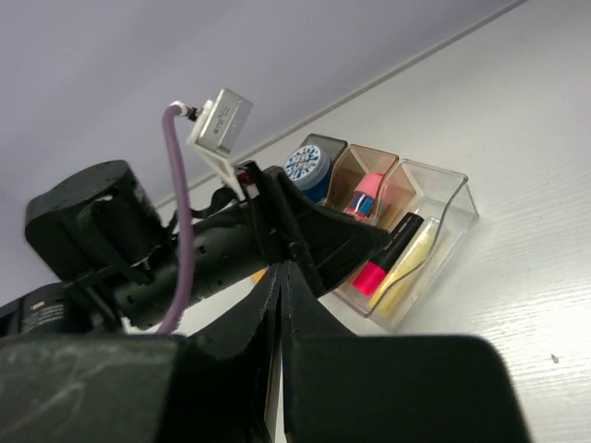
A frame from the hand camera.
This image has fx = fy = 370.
**Question:** distance from camera to the spot at pixel <543, 387>? In mm, please.
**Answer:** approx. 270 mm

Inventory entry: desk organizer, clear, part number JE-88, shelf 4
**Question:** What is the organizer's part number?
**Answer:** JE-88

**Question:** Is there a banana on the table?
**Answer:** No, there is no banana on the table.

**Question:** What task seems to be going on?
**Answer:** A robot arm seems to be reaching to pick or place small items in a clear organizer.

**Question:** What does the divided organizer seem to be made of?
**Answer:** Clear plastic

